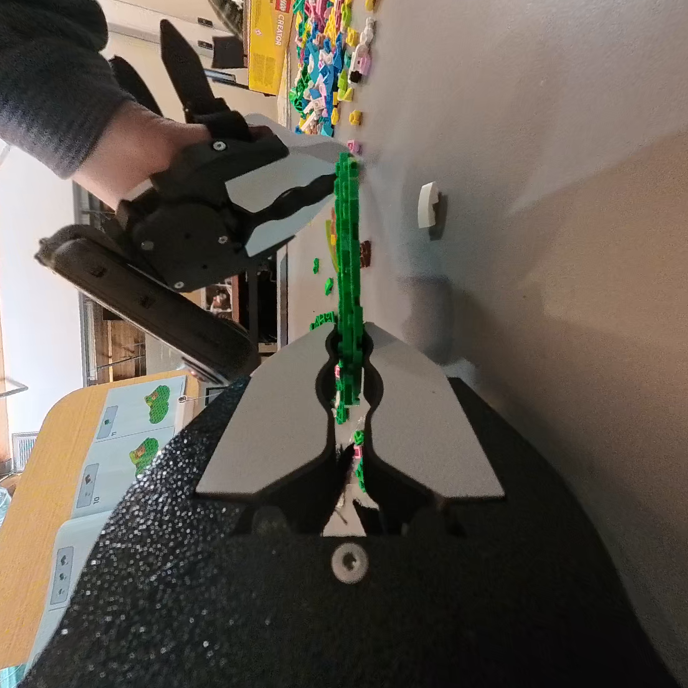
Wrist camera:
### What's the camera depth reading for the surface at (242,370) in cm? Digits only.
15.1

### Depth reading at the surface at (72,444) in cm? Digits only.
45.7

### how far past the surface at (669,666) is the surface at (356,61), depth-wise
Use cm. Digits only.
14.4

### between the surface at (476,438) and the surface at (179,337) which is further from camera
surface at (179,337)

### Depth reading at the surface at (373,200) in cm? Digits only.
19.4

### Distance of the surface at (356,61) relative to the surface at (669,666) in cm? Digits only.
28.9

